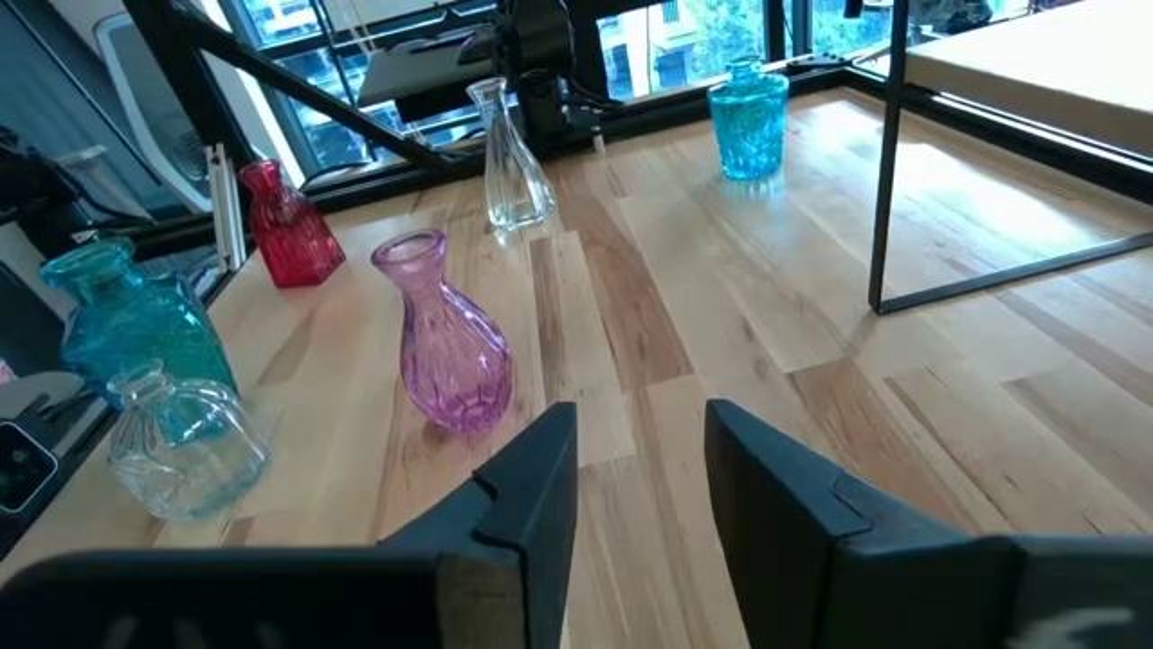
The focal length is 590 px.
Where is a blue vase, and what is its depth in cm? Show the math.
Position in the image: (746, 100)
Edge pixels: (748, 56), (748, 177)
Apparent size = 177 - 56 = 121 px
Actual size ≈ 10.4 cm
Depth = focal length * actual size / apparent size = 590 * 10.4 / 121 = 50.7 cm
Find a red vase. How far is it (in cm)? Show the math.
Position in the image: (298, 244)
Edge pixels: (263, 160), (315, 283)
Apparent size = sqrt((315 - 263)^2 + (283 - 160)^2) = 134 px
Actual size ≈ 11.7 cm
Depth = focal length * actual size / apparent size = 590 * 11.7 / 134 = 51.5 cm
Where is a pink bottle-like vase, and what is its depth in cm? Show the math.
Position in the image: (454, 348)
Edge pixels: (421, 232), (473, 430)
Apparent size = sqrt((473 - 421)^2 + (430 - 232)^2) = 205 px
Actual size ≈ 11.0 cm
Depth = focal length * actual size / apparent size = 590 * 11.0 / 205 = 31.7 cm
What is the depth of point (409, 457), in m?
0.33
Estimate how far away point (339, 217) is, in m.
0.70
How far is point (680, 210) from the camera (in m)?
0.52
